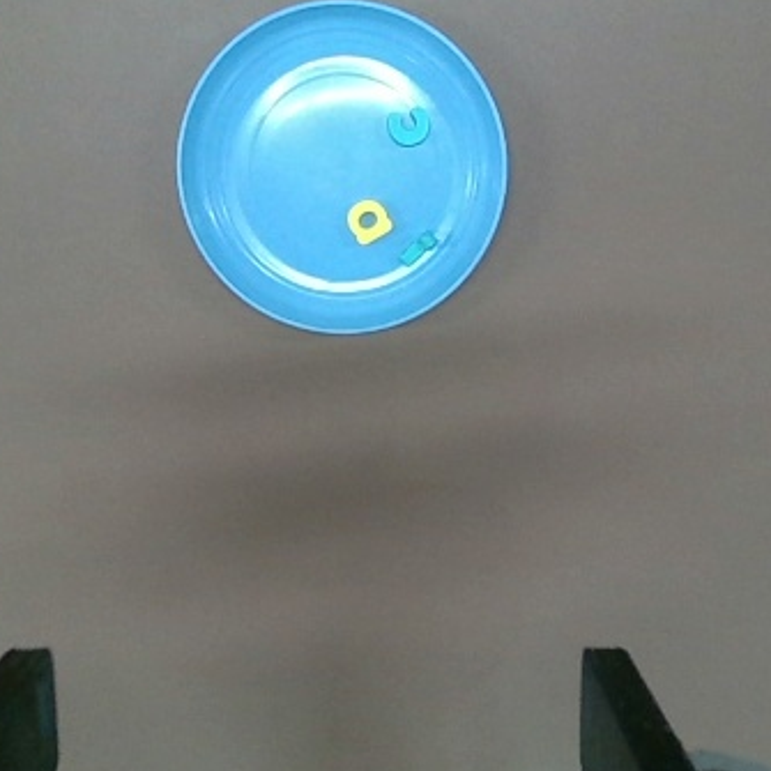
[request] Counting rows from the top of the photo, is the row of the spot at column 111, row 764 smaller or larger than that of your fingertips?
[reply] Larger.
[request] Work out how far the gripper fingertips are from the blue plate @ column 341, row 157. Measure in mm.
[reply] 421 mm.
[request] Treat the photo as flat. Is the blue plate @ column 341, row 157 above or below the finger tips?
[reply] Above.
